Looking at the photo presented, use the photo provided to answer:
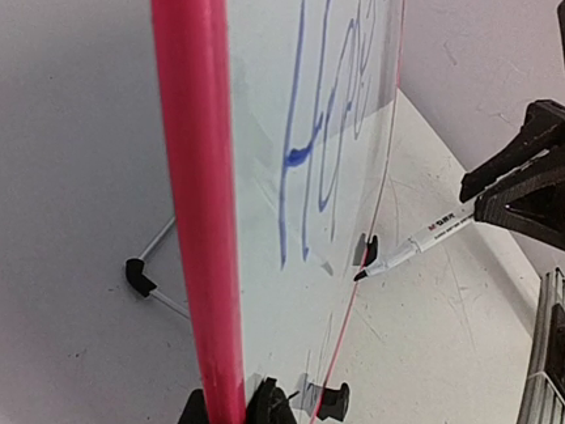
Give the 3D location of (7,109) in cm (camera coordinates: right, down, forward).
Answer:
(-19.4, -7.1, 26.7)

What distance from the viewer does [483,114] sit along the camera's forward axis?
733 millimetres

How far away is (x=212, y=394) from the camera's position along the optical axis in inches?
2.77

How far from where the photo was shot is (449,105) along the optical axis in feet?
2.498

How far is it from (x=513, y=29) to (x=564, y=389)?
0.576m

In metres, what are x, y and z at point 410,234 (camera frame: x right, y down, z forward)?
(0.150, 0.028, 0.509)

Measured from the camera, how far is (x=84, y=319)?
0.234 m

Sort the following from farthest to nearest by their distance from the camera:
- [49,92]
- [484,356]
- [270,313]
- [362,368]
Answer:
1. [484,356]
2. [362,368]
3. [49,92]
4. [270,313]

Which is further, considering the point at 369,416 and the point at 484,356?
the point at 484,356

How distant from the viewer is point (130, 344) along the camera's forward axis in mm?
244

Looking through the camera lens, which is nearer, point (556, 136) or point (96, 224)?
point (556, 136)

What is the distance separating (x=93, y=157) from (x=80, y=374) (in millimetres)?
154

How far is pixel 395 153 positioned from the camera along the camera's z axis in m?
0.606

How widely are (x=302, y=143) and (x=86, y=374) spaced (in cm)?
20.3

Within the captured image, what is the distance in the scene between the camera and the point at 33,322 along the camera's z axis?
0.213 metres

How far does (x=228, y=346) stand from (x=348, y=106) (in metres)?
0.086

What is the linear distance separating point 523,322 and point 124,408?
0.585 m

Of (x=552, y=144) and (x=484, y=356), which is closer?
(x=552, y=144)

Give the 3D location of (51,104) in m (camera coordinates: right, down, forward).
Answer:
(-0.172, -0.079, 0.295)

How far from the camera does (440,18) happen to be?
716 millimetres

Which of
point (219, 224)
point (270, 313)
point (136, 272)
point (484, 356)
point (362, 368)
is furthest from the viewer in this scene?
point (484, 356)

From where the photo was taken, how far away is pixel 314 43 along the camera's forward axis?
76mm

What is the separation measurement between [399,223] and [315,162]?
1.413 ft
